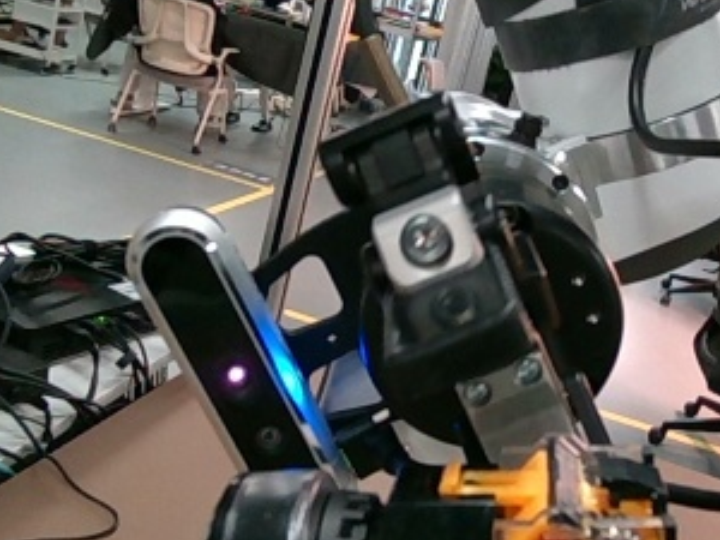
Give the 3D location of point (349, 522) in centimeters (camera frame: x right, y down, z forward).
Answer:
(-0.1, 3.9, 14.6)

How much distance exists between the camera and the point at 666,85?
369 millimetres

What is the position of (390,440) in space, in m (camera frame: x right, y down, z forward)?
(0.009, 0.046, 0.255)

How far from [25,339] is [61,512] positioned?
0.304 m

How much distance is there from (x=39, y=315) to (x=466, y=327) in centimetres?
103.2

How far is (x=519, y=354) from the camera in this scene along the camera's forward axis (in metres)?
0.197

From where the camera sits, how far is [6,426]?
1.017 metres

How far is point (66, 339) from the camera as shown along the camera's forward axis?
3.845 ft

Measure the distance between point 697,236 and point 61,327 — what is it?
36.18 inches

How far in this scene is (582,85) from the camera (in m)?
0.374

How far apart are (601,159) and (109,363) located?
900 mm

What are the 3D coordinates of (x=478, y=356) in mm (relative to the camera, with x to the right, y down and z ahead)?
(25, 18, 196)

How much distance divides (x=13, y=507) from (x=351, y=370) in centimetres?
69.8

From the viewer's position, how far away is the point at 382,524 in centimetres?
14.3

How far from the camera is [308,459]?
0.241 metres

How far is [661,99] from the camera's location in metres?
0.371

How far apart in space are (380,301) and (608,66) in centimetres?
20.1

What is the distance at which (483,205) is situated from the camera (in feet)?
0.745

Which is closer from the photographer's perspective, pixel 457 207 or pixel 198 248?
pixel 457 207
